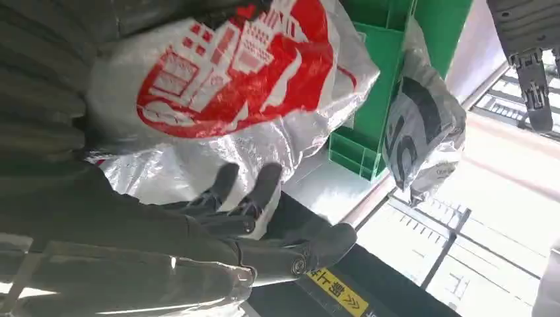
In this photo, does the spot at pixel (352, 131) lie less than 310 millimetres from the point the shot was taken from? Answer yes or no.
no

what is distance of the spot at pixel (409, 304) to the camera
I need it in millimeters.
The camera is 296 millimetres from the spot at pixel (409, 304).

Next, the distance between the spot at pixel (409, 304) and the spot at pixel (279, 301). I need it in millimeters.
I get 136 millimetres.

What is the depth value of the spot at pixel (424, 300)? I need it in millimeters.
Close to 300 millimetres.

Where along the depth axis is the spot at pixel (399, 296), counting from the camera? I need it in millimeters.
The depth is 303 millimetres.

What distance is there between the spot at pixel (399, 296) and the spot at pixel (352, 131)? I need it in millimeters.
My estimate is 307 millimetres.

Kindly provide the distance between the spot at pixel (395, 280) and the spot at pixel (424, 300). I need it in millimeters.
About 33 millimetres apart.

